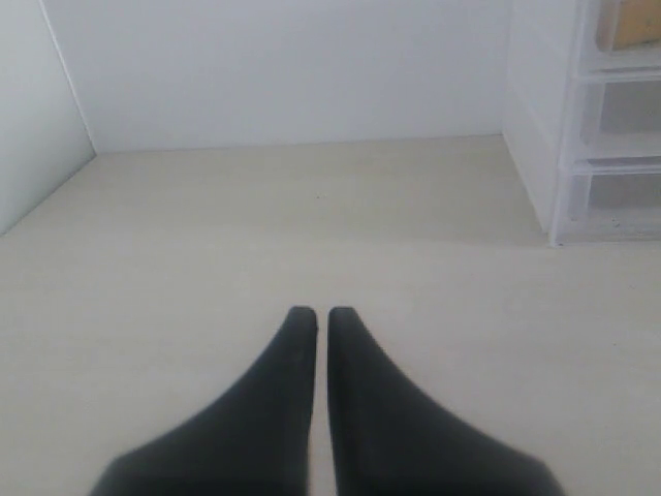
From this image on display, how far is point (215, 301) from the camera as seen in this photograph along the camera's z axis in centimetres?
41.8

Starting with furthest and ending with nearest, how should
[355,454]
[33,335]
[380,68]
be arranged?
[380,68] > [33,335] > [355,454]

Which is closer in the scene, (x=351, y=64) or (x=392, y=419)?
(x=392, y=419)

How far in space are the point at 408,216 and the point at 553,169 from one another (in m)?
0.136

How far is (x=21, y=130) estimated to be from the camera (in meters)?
0.596

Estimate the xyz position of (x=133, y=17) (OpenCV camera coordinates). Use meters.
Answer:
(-0.233, -0.249, 0.613)

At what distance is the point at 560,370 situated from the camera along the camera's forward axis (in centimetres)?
32.5

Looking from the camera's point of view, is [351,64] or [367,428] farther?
[351,64]

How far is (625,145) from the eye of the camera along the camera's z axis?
406 mm

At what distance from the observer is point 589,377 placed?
319 millimetres

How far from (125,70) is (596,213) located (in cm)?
56.3

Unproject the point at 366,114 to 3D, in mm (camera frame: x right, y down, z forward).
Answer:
(48, -141, 644)

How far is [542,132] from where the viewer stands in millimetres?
456

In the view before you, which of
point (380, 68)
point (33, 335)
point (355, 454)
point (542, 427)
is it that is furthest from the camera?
point (380, 68)

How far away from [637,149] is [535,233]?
10.3 centimetres

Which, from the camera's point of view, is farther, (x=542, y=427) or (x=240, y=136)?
(x=240, y=136)

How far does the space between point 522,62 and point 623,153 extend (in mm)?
166

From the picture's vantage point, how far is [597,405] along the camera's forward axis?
301 mm

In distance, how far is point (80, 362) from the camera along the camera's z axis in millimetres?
374

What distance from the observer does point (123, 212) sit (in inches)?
22.32

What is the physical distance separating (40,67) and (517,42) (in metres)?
0.553

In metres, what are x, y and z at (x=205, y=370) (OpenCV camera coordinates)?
(-0.086, 0.101, 0.354)

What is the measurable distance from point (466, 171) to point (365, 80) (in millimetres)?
167
